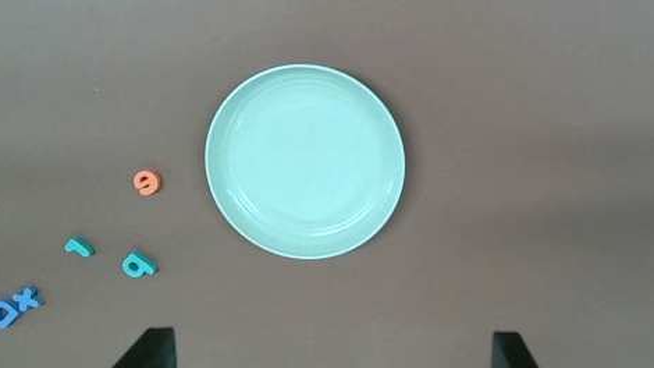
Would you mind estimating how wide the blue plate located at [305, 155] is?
About 19.8 centimeters
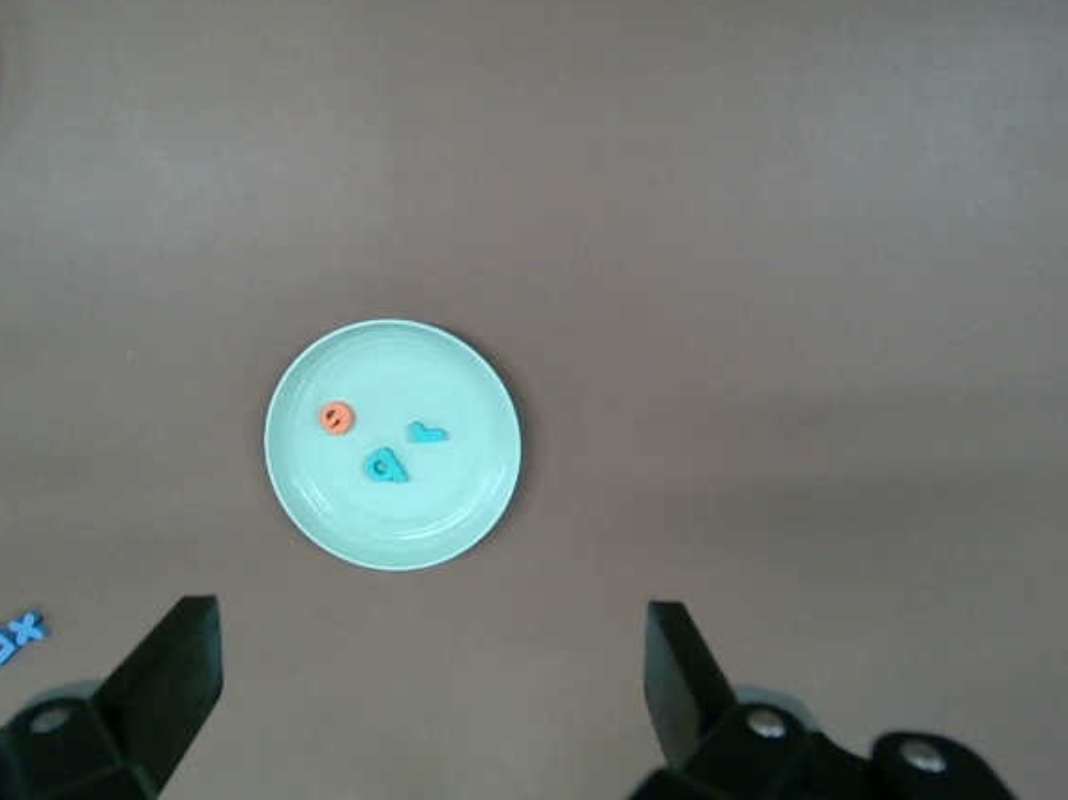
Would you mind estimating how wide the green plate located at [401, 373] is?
About 19.8 centimeters
